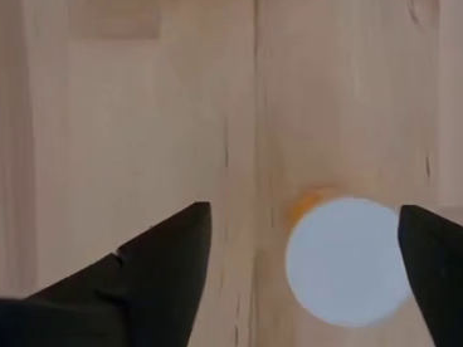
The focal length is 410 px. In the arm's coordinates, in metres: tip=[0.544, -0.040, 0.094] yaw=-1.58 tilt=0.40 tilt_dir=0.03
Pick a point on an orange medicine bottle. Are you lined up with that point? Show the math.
Orange medicine bottle: at (346, 259)
Where the gripper would land: (307, 217)
Error right in the image ≈ 0.013 m
Error up in the image ≈ -0.014 m
Image right, in the arm's axes = (cos(yaw), sin(yaw)) = (cos(-1.58), sin(-1.58)) = (-0.009, -1.000)
Image up, in the arm's axes = (-sin(yaw), cos(yaw)) = (1.000, -0.009)
Move = error right × image right + error up × image up = 0.013 × (-0.009, -1.000) + (-0.014) × (1.000, -0.009) = (-0.014, -0.013) m
Goal = tip + move = (0.544, -0.040) + (-0.014, -0.013) = (0.530, -0.053) m
Distance to move = √((-0.014)² + (-0.013)²) = 0.019 m
Lined up (within 0.02 m)? 0.019 < 0.02, so yes
